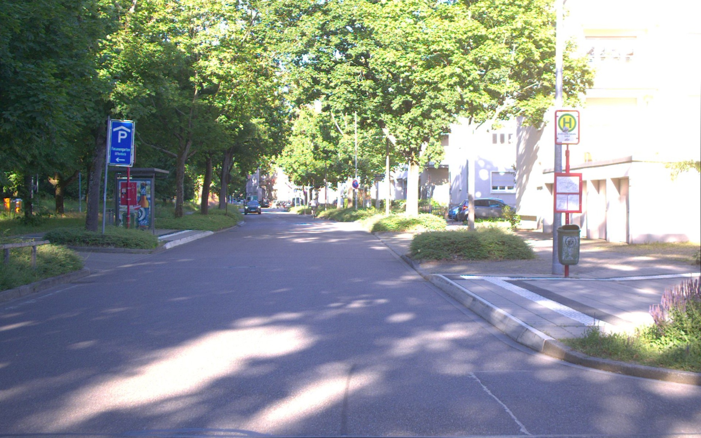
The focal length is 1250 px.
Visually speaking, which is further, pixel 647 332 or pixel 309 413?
pixel 647 332

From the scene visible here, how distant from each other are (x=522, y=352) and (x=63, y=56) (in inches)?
612

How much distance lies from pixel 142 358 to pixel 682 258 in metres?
18.1

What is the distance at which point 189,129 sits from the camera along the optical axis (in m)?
58.2

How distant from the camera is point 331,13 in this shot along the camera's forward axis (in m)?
49.7

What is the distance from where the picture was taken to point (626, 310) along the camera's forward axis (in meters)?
15.4

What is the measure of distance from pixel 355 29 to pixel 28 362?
3983 centimetres

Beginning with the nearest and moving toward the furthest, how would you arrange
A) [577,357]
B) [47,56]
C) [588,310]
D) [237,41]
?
[577,357]
[588,310]
[47,56]
[237,41]

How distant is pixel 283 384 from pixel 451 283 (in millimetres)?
12222

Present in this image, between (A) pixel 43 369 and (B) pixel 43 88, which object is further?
(B) pixel 43 88

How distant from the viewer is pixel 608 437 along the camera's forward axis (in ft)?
26.6

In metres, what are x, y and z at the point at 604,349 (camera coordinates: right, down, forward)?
(2.41, 1.26, 11.76)

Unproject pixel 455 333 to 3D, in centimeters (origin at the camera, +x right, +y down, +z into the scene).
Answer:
(120, 133, 1404)

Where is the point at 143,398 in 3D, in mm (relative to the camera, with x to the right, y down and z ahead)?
(-1533, 1367, 9358)

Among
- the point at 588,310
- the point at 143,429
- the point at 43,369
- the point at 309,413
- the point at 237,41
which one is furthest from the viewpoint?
the point at 237,41

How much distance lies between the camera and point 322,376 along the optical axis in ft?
34.7

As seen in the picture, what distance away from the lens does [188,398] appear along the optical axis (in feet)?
30.9

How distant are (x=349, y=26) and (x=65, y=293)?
33.2 meters

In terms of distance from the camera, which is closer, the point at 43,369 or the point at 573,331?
the point at 43,369

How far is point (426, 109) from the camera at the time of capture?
170 feet

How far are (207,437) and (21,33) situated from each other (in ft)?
55.9

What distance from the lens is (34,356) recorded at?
11902 mm

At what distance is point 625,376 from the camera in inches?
426
